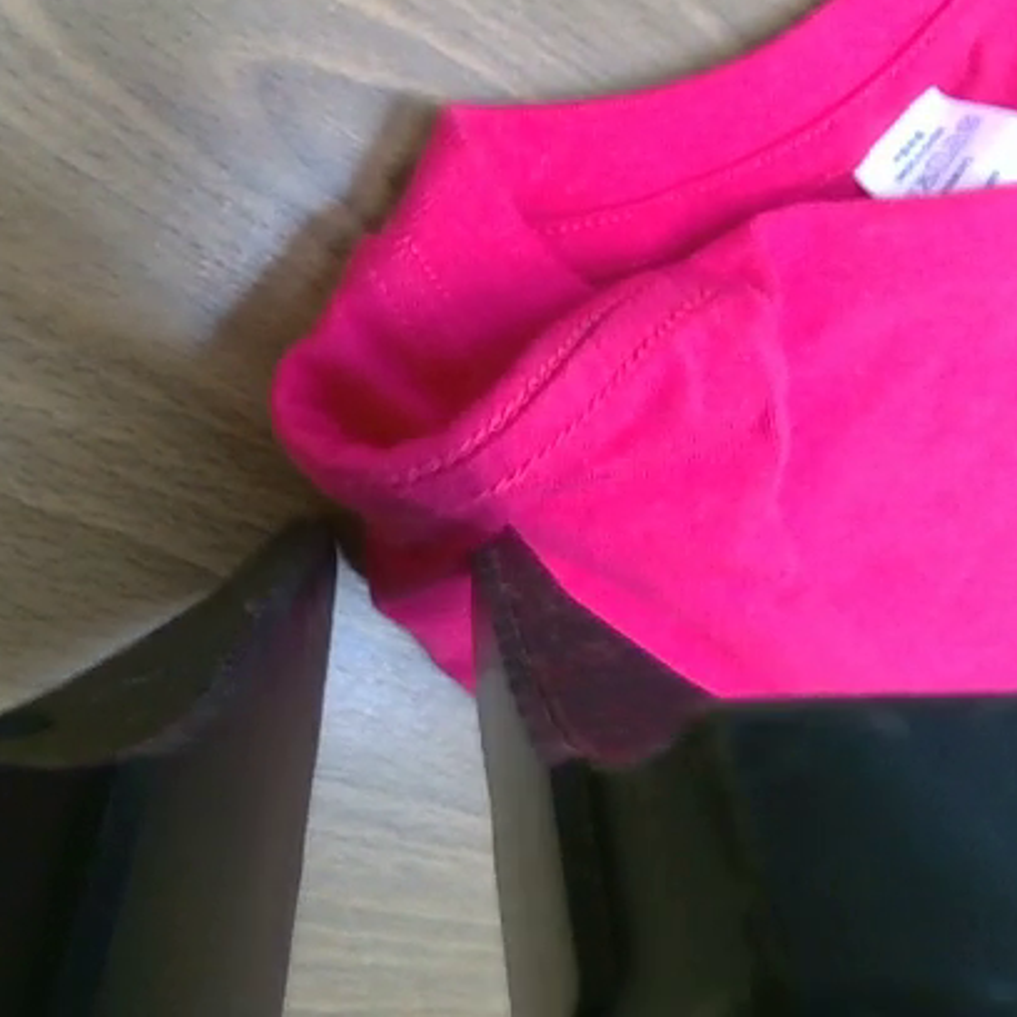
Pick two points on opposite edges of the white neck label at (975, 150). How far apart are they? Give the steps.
Actual size ≈ 1.5 cm
Opposite edges: (969, 103), (980, 187)
Size in the image = √((980 − 969)² + (187 − 103)²) = 85 px
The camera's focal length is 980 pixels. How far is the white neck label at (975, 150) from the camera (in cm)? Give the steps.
Distance from the camera = focal length × actual size / size in the image = 980 × 1.5 / 85 = 17.3 cm
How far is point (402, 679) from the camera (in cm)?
16.7
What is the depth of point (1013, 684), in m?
0.235
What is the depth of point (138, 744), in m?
0.068
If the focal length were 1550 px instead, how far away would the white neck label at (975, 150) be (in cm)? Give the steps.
Distance from the camera = focal length × actual size / size in the image = 1550 × 1.5 / 85 = 27.4 cm
